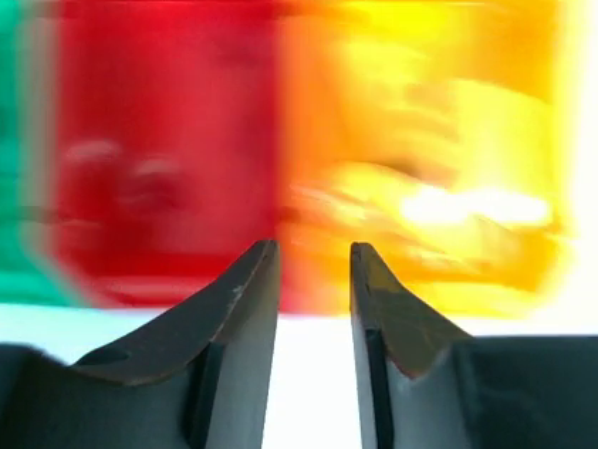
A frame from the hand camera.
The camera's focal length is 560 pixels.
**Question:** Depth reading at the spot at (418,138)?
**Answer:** 28.2 centimeters

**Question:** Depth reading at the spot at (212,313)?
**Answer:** 9.7 centimeters

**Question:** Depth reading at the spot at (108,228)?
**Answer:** 30.0 centimeters

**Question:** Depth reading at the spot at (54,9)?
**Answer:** 26.4 centimeters

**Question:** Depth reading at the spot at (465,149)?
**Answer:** 27.8 centimeters

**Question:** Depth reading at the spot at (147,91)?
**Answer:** 31.5 centimeters

